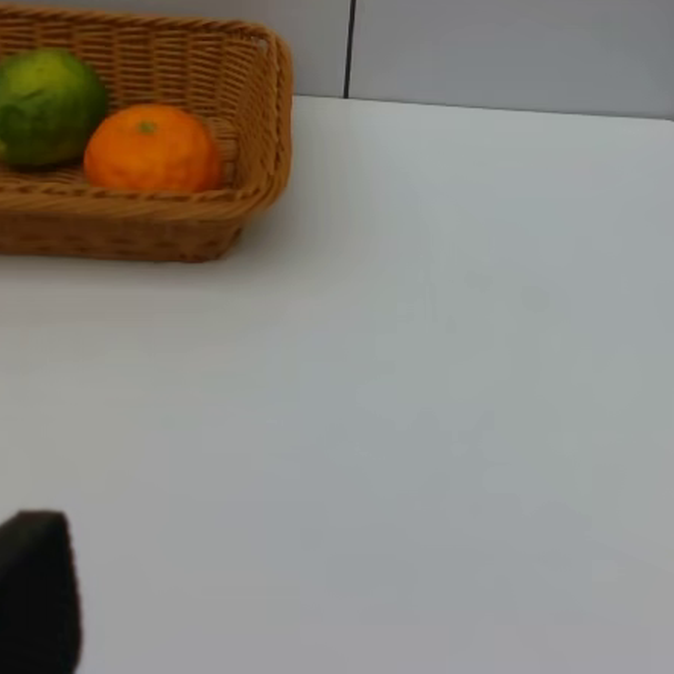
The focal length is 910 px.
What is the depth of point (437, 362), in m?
0.514
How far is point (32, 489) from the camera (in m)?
0.427
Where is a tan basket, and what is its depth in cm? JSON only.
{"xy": [222, 69], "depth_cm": 63.4}
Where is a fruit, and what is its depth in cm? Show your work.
Location: (34, 110)
Opposite edges: (3, 160), (69, 52)
Size in pixels = sqrt((69 - 3)^2 + (160 - 52)^2) = 127 px
Physical size ≈ 7.6 cm
Distance from the camera = focal length * physical size / size in pixels = 910 * 7.6 / 127 = 54.5 cm
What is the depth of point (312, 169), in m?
0.631
